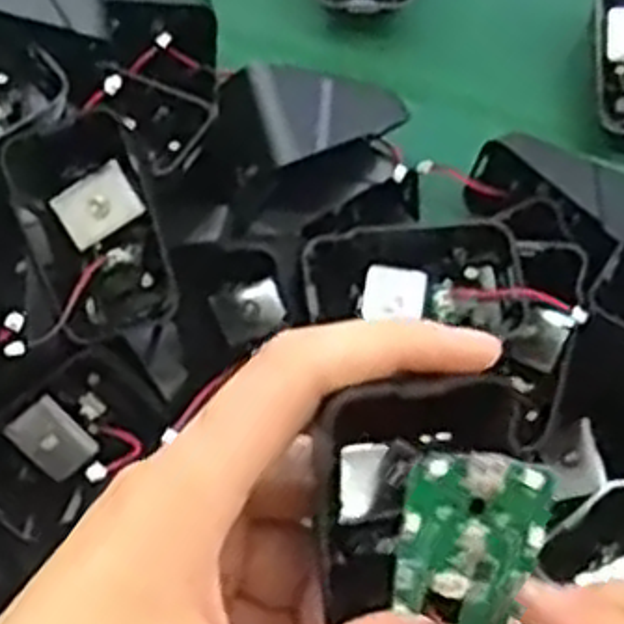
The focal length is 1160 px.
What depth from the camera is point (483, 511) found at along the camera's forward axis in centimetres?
25.9

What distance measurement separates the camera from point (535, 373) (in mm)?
400

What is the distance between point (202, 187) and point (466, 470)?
0.209 meters

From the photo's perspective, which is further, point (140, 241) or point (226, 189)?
point (226, 189)

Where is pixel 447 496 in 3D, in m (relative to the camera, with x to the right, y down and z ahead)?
(0.030, 0.041, 0.257)

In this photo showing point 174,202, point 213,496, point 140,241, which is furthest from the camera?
point 174,202

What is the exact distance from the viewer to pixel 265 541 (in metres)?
0.282

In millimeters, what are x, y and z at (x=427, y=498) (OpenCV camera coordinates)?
(25, 41, 256)

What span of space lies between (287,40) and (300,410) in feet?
0.992

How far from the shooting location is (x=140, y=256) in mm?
379

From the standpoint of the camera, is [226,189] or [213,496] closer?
[213,496]

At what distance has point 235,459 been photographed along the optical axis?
0.815 ft

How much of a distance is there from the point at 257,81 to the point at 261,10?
0.402 feet

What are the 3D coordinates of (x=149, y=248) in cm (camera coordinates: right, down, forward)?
(-5.3, -2.1, 37.7)

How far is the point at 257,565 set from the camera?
11.09 inches

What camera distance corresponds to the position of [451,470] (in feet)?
0.839

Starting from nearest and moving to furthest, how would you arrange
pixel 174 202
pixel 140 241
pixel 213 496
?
1. pixel 213 496
2. pixel 140 241
3. pixel 174 202

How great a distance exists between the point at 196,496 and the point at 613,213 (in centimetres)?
23.8

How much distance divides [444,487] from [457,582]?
0.022 m

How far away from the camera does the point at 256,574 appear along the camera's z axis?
0.282 metres

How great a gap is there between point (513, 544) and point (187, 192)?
217mm

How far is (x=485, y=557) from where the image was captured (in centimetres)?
26.0
